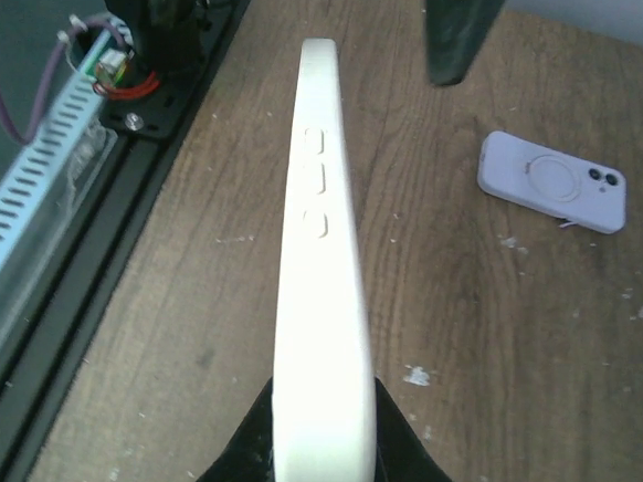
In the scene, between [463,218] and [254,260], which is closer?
[254,260]

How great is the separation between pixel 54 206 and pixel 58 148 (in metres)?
0.06

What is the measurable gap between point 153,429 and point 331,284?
30.5cm

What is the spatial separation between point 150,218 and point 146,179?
4.3 cm

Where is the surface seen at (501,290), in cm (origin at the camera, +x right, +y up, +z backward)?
(16.4, -4.5, -39.1)

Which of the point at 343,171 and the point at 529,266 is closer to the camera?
the point at 343,171

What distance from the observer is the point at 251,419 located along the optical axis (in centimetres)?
7.1

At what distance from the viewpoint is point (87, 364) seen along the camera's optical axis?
0.32 metres

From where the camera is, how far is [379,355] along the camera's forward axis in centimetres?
35.2

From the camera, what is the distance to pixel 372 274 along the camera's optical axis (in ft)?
1.25

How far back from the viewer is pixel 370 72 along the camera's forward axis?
48.3 centimetres

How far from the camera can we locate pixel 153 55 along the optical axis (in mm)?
403

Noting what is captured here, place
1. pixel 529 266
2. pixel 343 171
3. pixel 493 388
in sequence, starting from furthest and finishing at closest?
pixel 529 266 > pixel 493 388 > pixel 343 171

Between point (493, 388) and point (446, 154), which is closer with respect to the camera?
point (493, 388)

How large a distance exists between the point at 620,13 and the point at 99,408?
0.78m

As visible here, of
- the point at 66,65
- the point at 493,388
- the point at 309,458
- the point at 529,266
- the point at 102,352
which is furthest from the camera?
the point at 66,65

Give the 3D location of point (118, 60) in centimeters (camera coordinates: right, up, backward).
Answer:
(-20.0, 17.8, -42.6)

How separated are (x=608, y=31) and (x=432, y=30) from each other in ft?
2.11

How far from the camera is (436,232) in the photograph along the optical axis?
408 millimetres

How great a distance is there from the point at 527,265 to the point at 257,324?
0.26 metres

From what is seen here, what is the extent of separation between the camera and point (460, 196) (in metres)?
0.43

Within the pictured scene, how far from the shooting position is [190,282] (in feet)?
1.18

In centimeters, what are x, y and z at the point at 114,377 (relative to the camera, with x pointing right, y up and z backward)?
(-15.6, -10.3, -32.2)
